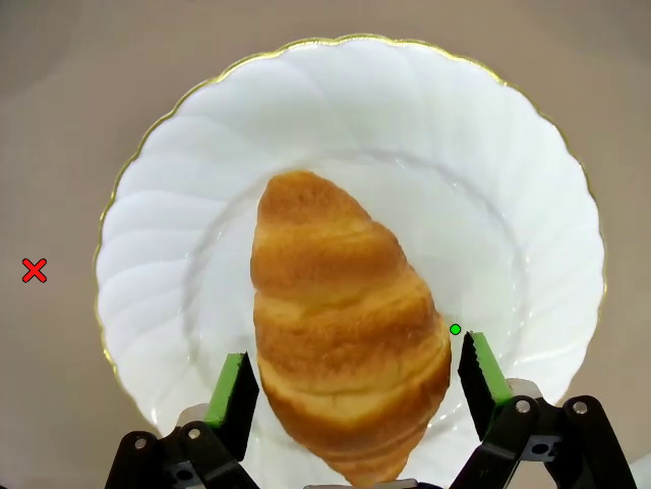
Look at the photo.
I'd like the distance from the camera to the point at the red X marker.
Approximately 14.4 cm
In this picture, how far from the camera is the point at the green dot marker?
Approximately 14.8 cm
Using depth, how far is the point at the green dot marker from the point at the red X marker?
Approximately 20.3 cm
